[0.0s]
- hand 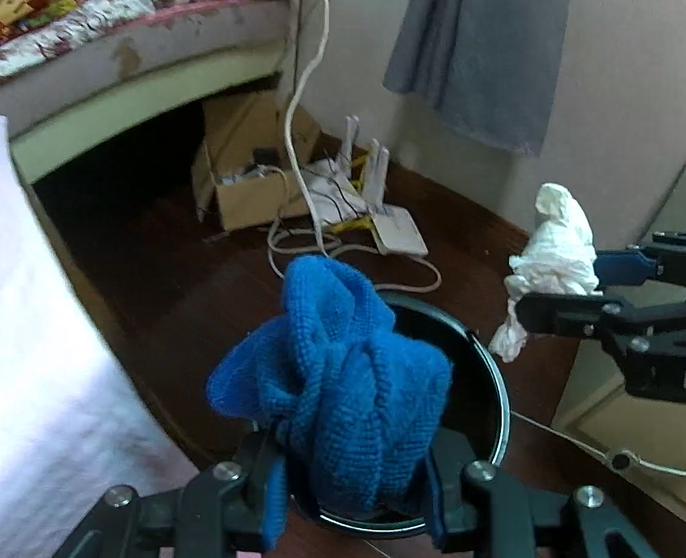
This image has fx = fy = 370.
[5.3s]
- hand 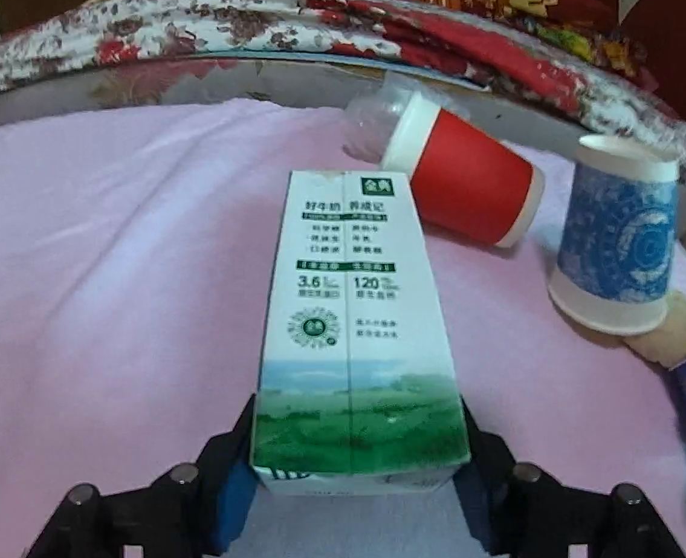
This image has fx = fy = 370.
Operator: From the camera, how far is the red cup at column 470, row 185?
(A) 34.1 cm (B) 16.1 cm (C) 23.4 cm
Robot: (B)
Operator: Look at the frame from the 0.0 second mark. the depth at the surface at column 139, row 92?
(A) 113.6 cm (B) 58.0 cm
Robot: (B)
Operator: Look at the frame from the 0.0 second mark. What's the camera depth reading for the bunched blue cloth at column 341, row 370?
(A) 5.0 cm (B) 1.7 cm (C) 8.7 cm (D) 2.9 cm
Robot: (C)
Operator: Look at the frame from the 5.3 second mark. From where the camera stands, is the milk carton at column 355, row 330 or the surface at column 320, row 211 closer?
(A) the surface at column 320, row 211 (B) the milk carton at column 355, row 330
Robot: (B)
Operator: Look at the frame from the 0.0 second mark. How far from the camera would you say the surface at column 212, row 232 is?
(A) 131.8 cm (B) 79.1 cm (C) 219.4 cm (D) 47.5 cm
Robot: (B)
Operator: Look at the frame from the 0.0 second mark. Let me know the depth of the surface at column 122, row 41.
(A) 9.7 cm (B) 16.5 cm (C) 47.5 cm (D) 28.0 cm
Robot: (C)
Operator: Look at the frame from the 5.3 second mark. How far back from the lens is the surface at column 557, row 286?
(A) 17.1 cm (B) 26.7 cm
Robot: (A)
